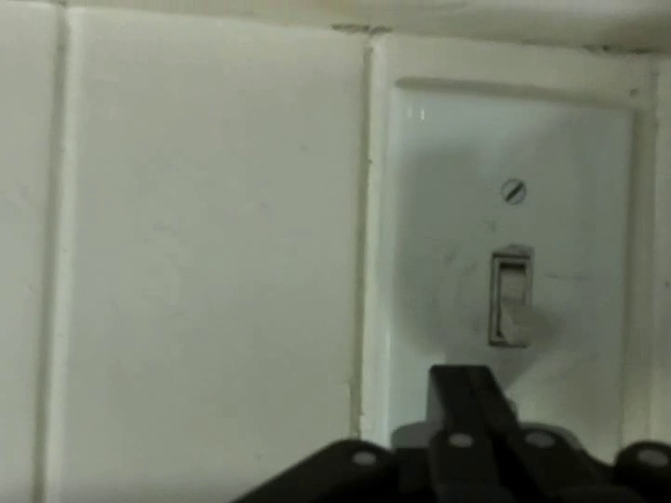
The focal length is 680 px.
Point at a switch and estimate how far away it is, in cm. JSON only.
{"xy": [511, 267], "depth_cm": 18.8}
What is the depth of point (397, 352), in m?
0.18
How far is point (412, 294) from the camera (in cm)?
18.6
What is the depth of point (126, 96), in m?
0.18
